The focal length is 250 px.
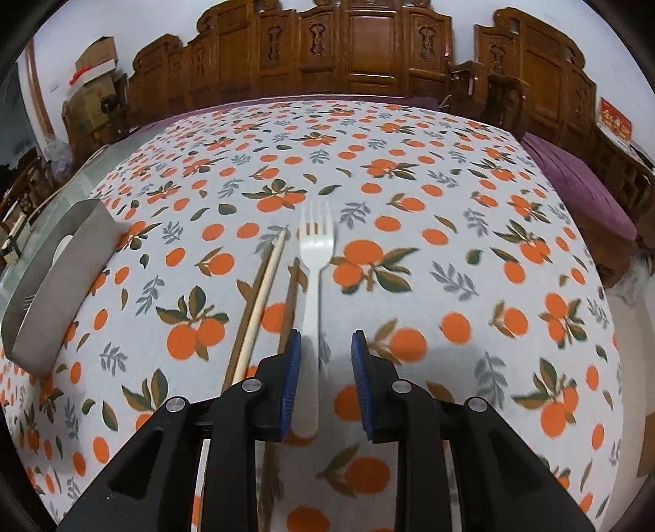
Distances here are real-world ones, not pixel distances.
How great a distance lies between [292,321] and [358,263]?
6.0 centimetres

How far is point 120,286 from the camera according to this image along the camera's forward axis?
17.6cm

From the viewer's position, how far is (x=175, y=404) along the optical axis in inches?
2.51

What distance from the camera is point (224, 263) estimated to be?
0.592 ft

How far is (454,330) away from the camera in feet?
0.447

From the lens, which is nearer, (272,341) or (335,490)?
(335,490)

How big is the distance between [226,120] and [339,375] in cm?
53.5

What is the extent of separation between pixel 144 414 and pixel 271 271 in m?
0.134

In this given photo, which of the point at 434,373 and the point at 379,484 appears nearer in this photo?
the point at 379,484

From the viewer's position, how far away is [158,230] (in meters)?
0.217

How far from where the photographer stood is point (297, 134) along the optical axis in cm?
32.5

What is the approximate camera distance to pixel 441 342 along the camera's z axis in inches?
5.22

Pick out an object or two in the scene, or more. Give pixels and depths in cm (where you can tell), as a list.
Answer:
- darker chopstick (290,303): 15.6 cm
- bench (577,174)
- pale chopstick (262,295): 16.0 cm
- white fork (313,262): 17.4 cm

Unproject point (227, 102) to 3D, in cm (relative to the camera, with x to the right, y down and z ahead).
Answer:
(-52.8, -93.2, 104.6)

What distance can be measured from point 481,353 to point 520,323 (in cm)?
4.3

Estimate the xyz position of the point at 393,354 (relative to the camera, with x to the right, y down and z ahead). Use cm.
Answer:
(3.7, 4.3, 13.2)

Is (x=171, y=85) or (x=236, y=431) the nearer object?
(x=236, y=431)

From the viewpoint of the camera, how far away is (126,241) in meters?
0.214
